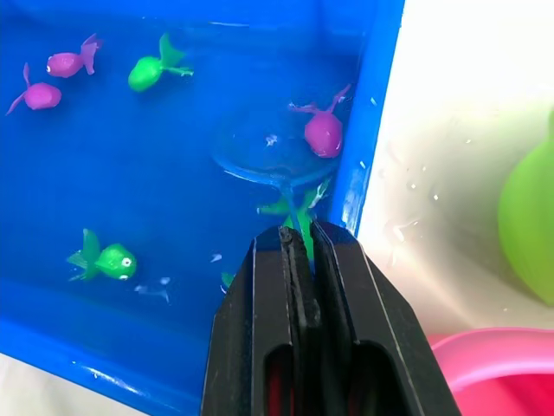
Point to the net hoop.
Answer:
(269,156)

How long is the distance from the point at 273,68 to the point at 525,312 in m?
0.18

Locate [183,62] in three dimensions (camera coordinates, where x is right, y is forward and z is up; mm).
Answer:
(-56, 200, 85)

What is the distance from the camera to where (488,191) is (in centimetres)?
17.9

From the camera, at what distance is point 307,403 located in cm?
6.2

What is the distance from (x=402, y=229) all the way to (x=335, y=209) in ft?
0.30

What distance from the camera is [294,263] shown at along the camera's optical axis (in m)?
0.07

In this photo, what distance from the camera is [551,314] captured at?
0.522 ft

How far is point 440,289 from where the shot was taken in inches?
6.81

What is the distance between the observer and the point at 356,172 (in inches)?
4.34

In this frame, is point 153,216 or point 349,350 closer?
point 349,350

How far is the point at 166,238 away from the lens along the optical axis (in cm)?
16.8

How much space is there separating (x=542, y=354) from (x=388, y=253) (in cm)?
9.3

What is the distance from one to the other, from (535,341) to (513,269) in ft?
0.28

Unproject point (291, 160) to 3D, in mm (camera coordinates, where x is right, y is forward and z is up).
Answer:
(7, 178, 24)

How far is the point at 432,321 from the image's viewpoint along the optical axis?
0.17 metres

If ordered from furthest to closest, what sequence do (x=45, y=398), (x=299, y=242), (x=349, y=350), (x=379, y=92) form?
(x=45, y=398) → (x=379, y=92) → (x=299, y=242) → (x=349, y=350)

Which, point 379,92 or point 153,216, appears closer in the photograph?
point 379,92
